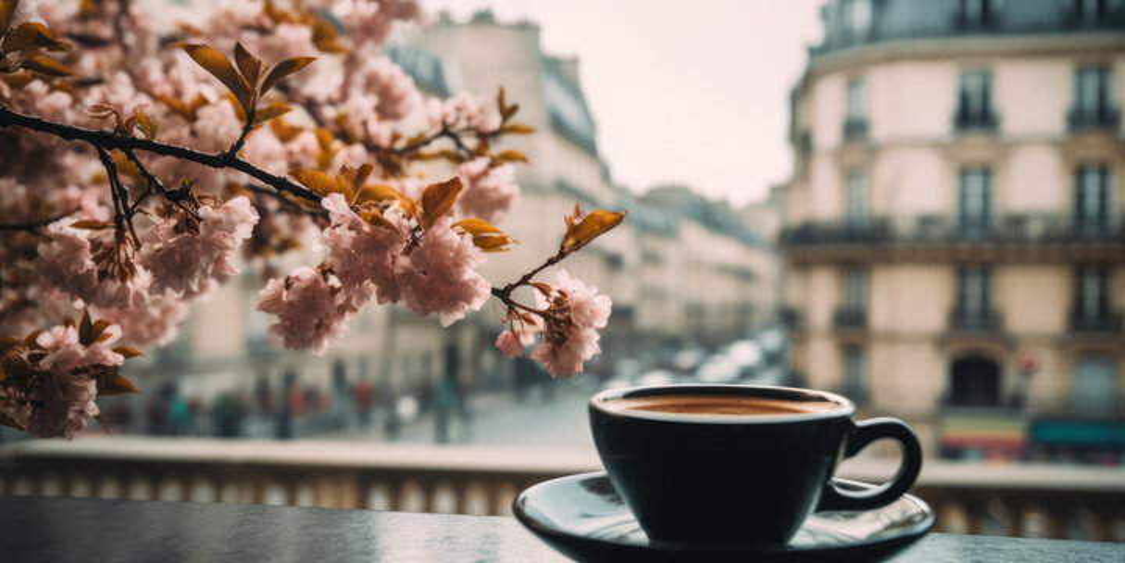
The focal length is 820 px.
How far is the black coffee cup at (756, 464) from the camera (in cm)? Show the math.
Edges: (603, 464), (923, 464)
True size ≈ 33.4 cm
Apparent size = 923 - 603 = 320 px
Depth = focal length · true size / apparent size = 820 · 33.4 / 320 = 85.6 cm
